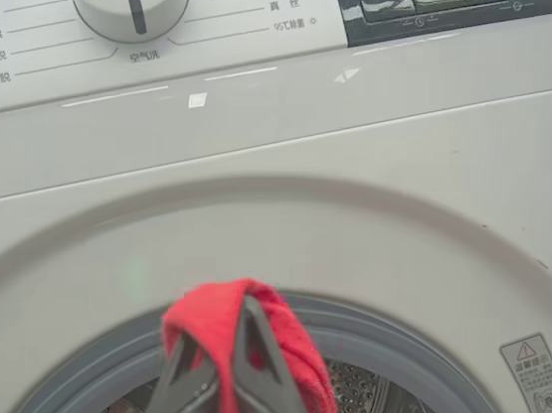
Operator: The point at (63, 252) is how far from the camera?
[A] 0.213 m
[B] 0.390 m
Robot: [A] 0.213 m
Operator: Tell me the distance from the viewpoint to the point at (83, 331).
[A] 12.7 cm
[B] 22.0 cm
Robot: [B] 22.0 cm
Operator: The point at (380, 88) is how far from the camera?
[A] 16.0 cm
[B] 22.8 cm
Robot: [B] 22.8 cm
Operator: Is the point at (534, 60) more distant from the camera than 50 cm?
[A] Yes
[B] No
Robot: [B] No
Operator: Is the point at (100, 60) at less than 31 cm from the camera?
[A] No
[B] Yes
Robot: [B] Yes
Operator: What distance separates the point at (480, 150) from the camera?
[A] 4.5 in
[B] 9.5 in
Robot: [B] 9.5 in
